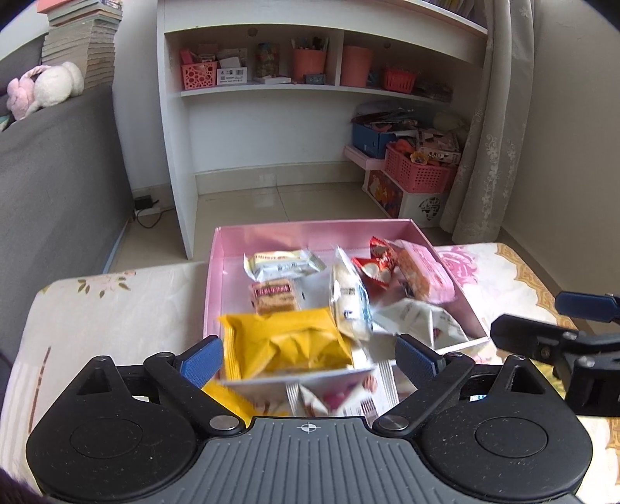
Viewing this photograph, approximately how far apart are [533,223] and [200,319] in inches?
38.65

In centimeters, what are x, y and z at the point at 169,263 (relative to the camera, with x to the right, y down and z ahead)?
(-41.6, -1.6, 78.4)

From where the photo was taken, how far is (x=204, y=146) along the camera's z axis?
0.97 metres

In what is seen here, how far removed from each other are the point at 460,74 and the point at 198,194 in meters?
1.13

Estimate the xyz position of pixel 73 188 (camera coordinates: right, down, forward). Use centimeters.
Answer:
(-55.1, -18.6, 48.6)

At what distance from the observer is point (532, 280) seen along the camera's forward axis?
1.187 ft

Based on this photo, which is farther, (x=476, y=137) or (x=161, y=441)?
(x=476, y=137)

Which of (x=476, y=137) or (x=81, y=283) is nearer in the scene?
(x=81, y=283)

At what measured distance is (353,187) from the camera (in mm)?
1219

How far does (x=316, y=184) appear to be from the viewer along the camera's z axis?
3.948 ft

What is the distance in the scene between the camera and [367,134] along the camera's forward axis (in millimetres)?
979

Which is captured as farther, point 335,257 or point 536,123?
point 536,123

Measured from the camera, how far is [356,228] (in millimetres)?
357

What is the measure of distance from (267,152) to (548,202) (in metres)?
1.03

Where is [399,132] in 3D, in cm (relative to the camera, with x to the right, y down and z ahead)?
(30.9, -47.1, 88.6)

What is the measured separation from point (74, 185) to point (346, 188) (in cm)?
101.3

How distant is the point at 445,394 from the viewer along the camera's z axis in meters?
0.07

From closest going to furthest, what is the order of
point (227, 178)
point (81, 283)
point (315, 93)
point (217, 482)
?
point (217, 482)
point (81, 283)
point (315, 93)
point (227, 178)

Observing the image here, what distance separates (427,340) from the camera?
0.712 ft

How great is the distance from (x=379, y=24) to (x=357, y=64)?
0.28 metres

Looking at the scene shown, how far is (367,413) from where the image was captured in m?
0.17

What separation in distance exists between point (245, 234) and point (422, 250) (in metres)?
0.20

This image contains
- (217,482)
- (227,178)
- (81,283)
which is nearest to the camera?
(217,482)
